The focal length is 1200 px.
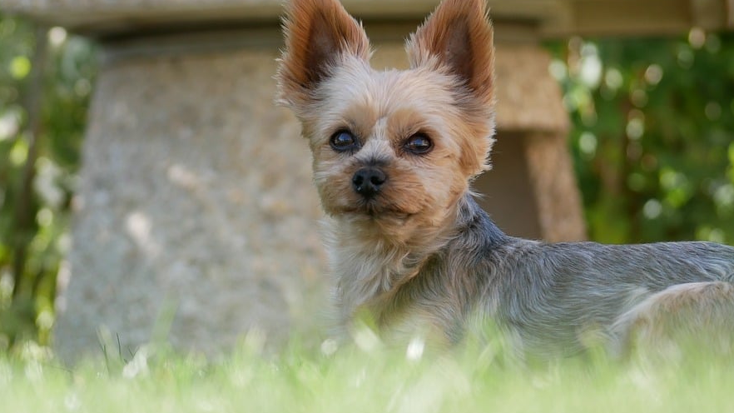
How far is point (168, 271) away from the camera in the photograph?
5.82 meters

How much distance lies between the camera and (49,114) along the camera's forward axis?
769 cm

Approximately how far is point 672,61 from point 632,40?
1.02ft

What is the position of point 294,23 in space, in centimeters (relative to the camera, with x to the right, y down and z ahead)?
(-24, -60, 394)

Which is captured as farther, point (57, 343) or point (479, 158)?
point (57, 343)

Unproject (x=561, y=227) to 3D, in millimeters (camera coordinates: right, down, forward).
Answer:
(1042, 114, 6455)

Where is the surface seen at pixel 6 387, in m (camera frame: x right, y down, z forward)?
(-0.97, 0.49, 3.19)

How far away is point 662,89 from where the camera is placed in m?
7.64

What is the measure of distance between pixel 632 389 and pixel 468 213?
1335 mm

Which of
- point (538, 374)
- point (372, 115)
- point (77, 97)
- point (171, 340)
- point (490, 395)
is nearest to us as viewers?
point (490, 395)

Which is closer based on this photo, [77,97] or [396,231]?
[396,231]

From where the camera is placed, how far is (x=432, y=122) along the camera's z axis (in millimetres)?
3828

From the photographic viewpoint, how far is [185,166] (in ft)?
19.4

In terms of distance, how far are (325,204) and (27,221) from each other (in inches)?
168

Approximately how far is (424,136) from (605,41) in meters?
3.97

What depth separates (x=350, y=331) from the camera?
377 cm

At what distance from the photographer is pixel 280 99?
4.08 m

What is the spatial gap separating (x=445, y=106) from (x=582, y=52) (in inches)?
182

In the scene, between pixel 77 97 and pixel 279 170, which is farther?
pixel 77 97

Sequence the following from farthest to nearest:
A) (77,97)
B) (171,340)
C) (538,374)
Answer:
1. (77,97)
2. (171,340)
3. (538,374)

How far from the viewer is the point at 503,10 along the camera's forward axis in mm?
6263

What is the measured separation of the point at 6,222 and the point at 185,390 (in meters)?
4.82

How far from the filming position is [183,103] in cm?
600
